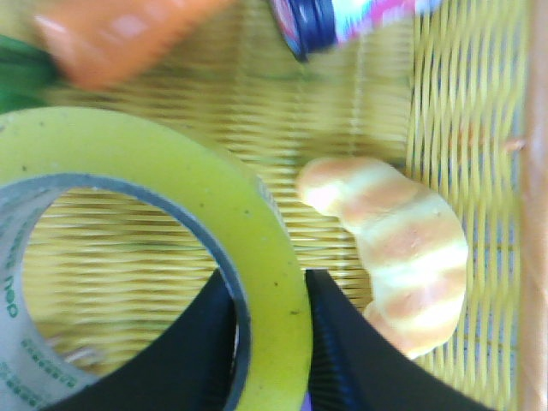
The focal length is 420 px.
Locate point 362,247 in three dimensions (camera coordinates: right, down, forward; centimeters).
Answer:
(4.4, 2.5, 20.2)

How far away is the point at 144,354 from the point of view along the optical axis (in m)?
0.072

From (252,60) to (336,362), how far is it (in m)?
0.189

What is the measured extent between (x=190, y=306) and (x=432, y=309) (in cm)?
13.8

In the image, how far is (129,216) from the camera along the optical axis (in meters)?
0.228

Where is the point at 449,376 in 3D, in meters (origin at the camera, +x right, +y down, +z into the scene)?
(0.090, 0.092, 0.216)

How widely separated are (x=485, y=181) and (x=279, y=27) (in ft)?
0.434

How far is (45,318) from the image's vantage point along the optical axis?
225mm

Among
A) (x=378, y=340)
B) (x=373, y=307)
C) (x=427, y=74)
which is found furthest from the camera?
(x=427, y=74)

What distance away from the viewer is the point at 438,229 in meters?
0.189

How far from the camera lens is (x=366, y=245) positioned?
200mm

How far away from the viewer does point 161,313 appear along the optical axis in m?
0.230

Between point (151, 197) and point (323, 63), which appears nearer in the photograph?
point (151, 197)

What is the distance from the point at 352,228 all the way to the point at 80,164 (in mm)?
147

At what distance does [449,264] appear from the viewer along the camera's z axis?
0.188 meters

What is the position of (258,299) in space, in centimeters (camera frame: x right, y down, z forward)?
(-0.3, 2.1, 8.7)

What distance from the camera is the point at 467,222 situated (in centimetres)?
21.1

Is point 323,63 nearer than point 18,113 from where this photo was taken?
No

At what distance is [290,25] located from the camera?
0.206m

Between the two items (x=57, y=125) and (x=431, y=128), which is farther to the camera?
(x=431, y=128)

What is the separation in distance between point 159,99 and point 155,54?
0.027 meters

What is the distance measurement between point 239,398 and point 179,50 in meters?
0.186

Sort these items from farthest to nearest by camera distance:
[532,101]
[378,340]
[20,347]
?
[532,101] > [20,347] > [378,340]
